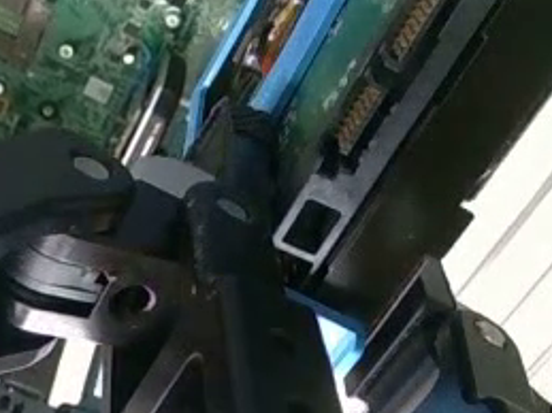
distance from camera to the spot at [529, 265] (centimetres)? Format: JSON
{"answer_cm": 52.9}

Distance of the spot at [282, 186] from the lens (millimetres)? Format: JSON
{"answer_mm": 141}

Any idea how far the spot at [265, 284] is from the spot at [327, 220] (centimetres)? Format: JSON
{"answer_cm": 3.9}

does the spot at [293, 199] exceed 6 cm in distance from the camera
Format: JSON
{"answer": true}

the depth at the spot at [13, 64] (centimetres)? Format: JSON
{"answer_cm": 43.7}

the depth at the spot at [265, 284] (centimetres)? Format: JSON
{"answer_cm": 9.9}

